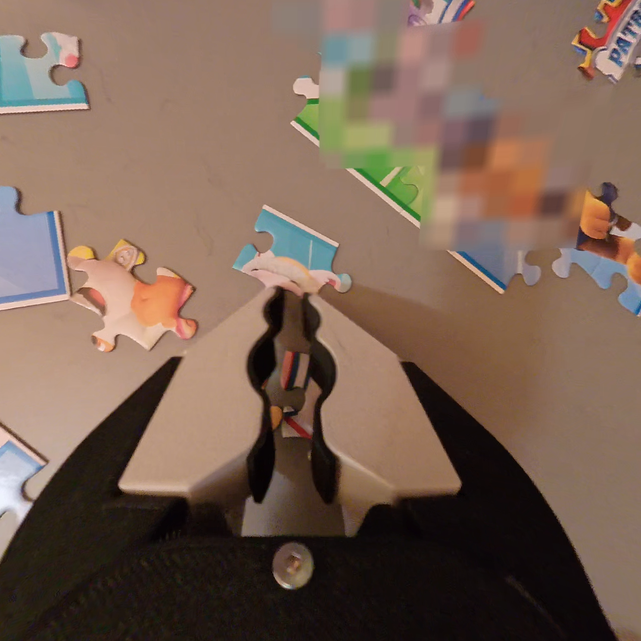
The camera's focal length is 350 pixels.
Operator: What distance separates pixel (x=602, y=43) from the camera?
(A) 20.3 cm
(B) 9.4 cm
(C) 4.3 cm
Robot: A
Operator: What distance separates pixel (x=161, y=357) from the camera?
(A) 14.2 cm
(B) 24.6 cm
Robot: A
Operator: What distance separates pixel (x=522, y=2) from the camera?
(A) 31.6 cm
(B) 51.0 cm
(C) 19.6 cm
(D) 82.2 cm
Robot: C
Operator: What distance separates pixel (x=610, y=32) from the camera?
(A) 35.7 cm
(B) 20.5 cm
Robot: B
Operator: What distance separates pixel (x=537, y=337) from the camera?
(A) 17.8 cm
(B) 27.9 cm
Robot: A
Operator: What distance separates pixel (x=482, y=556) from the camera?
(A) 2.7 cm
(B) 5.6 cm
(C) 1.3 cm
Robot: B
